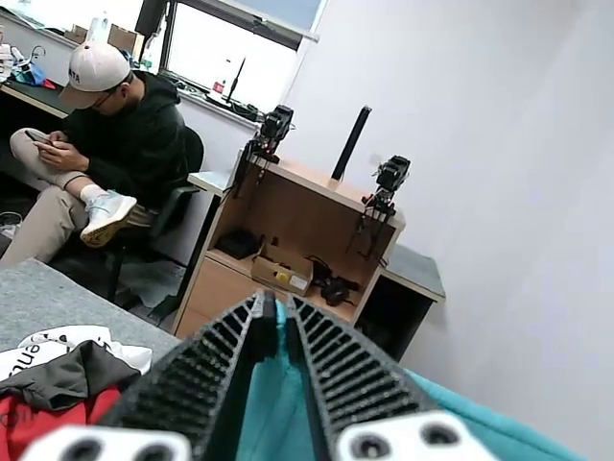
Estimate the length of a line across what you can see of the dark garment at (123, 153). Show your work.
Actual size ≈ 40.8 cm
Edge pixels: (89, 175), (181, 117)
Size in pixels = √((181 − 89)² + (175 − 117)²) = 109 px
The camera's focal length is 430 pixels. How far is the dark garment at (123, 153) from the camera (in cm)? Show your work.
Depth = focal length × actual size / size in pixels = 430 × 40.8 / 109 = 161.0 cm
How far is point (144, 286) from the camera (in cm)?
197.6
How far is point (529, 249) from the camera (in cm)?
167.5
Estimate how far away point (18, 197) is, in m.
2.155
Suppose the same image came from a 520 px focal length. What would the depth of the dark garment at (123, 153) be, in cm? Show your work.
Depth = focal length × actual size / size in pixels = 520 × 40.8 / 109 = 194.6 cm
